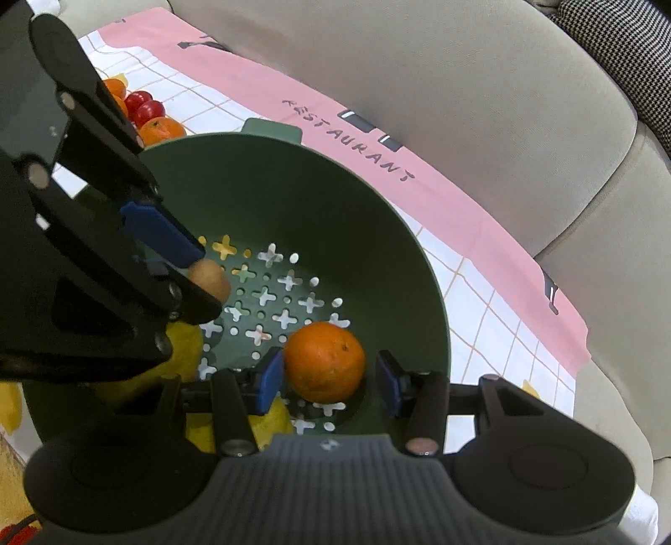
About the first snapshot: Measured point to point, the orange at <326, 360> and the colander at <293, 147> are 108 millimetres apart.
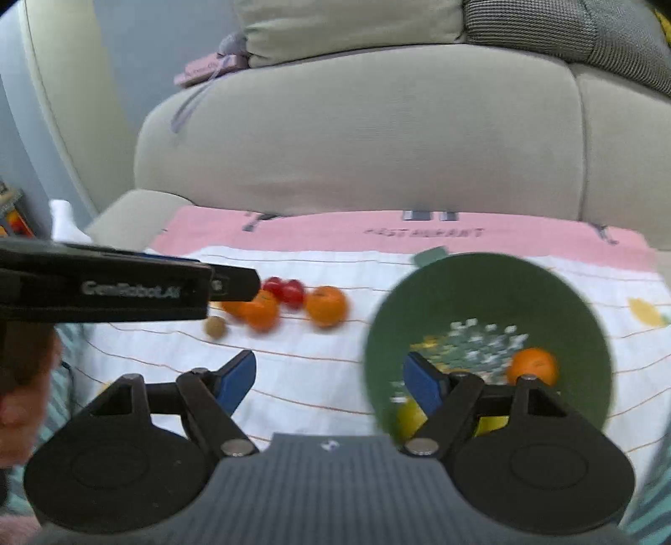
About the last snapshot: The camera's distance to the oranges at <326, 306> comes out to 318 millimetres.
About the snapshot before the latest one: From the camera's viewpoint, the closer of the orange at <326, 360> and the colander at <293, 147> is the orange.
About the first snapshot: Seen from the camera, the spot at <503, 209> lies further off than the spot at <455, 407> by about 254 millimetres.
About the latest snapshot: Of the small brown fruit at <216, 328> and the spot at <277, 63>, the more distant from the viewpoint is the spot at <277, 63>.
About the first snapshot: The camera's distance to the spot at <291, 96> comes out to 323 millimetres.
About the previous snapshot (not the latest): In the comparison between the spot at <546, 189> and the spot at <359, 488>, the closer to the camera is the spot at <359, 488>.
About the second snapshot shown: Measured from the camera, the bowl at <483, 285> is 265 millimetres away.
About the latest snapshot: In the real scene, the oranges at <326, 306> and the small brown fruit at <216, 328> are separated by 133 millimetres, point to point.
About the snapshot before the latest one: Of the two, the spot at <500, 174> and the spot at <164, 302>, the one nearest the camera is the spot at <164, 302>.
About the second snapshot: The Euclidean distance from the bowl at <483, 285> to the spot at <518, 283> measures 34 millimetres.
